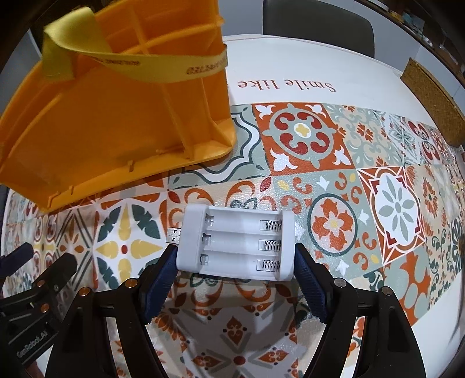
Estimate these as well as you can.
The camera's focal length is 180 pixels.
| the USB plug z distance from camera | 12.9 cm |
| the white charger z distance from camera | 11.5 cm |
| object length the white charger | 7.3 cm |
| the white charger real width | 4.7 cm |
